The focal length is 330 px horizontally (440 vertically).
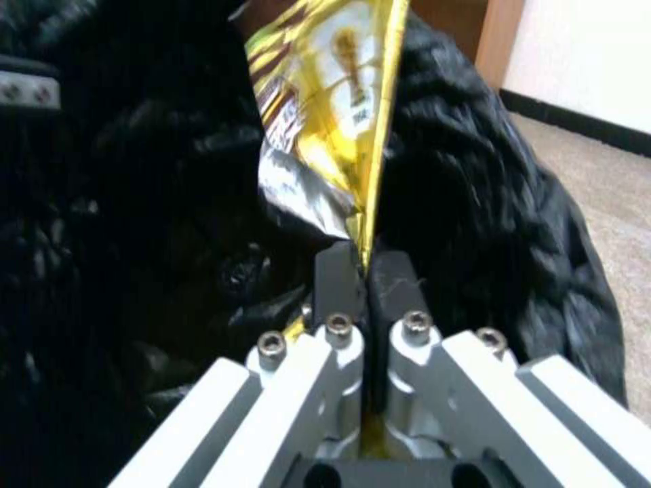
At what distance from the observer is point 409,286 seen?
0.344 feet

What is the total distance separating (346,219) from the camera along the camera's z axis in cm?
12.5

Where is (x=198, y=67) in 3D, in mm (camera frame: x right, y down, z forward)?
(-73, -77, 189)

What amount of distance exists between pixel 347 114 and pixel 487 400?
0.275ft

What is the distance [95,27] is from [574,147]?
1.171 m

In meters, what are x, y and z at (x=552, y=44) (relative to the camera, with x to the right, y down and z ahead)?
(0.677, -0.452, 0.978)

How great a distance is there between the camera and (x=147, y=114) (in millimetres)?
188

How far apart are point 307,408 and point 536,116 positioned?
1266mm

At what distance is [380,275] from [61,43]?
17.3 cm

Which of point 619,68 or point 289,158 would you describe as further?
point 619,68

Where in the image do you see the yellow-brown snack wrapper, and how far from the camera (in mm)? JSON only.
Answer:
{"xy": [326, 114], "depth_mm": 122}

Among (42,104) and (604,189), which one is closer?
(42,104)

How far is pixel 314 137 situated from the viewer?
12.5 cm

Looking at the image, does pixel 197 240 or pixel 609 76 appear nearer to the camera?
pixel 197 240

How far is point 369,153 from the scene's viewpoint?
0.120m

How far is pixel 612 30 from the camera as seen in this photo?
0.890m

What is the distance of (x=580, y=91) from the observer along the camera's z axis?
98.0 cm

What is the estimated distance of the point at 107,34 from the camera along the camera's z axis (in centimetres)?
16.6
